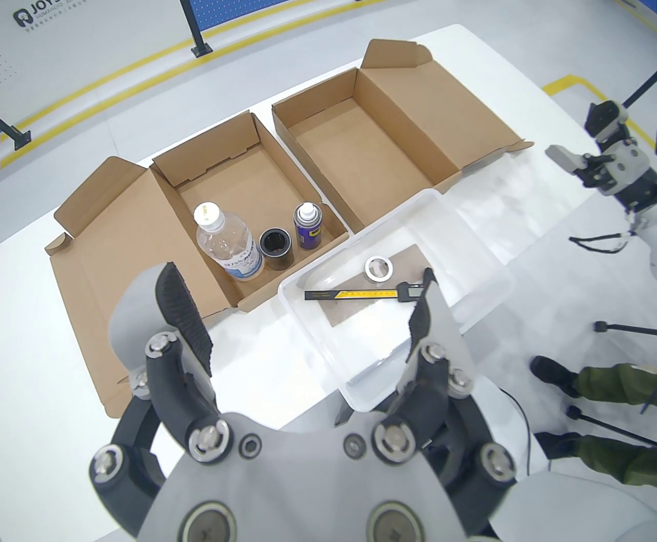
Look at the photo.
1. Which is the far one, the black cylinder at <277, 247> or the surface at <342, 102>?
The surface at <342, 102>.
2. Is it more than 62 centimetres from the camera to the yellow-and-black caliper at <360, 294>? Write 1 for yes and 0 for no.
0
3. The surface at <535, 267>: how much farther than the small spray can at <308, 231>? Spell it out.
Eighty-four centimetres.
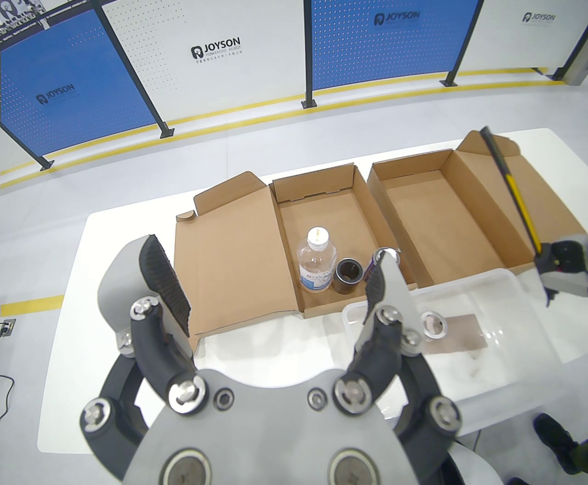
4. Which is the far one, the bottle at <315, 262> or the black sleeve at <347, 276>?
The black sleeve.
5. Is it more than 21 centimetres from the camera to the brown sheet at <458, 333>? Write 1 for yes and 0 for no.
1
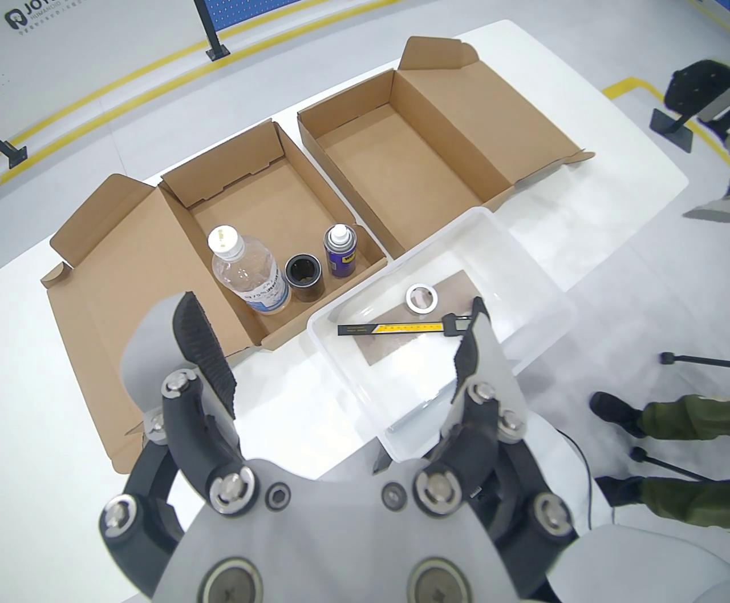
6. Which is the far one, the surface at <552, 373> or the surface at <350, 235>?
The surface at <552, 373>.
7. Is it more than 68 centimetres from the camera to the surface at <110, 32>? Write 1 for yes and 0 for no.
1
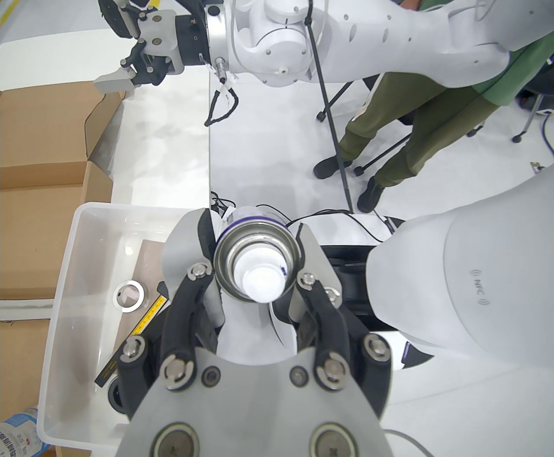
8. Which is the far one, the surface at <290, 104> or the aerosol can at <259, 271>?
The surface at <290, 104>.
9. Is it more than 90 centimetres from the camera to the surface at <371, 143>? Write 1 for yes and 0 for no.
1
